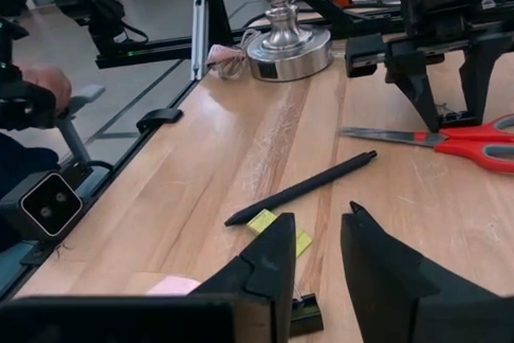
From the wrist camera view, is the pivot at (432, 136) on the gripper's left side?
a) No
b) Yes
a
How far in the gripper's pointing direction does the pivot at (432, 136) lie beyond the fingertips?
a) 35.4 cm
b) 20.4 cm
b
